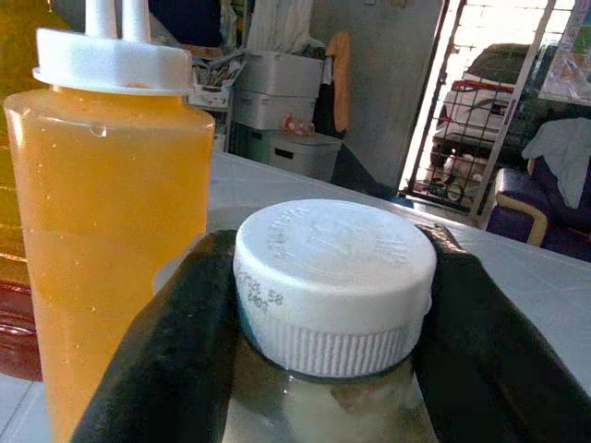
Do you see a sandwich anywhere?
no
Where in the image can you see a small white-capped jar?
(333, 276)
Is the spot at pixel (370, 269) or is the spot at pixel (98, 216) the farther one from the camera?
spot at pixel (98, 216)
What's the camera depth reading for the spot at pixel (131, 156), in cm?
9.8
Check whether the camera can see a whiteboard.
no
